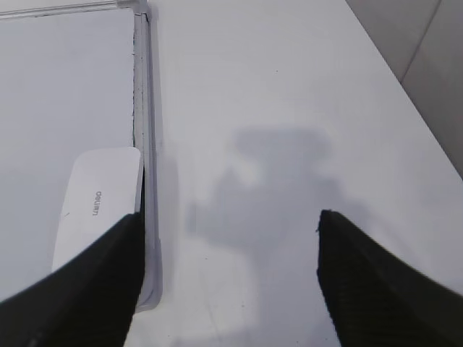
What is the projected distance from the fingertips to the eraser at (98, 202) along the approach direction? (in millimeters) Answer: 161 millimeters
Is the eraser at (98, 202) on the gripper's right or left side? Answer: left
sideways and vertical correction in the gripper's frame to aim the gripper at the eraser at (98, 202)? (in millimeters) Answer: left 108 millimeters, down 82 millimeters
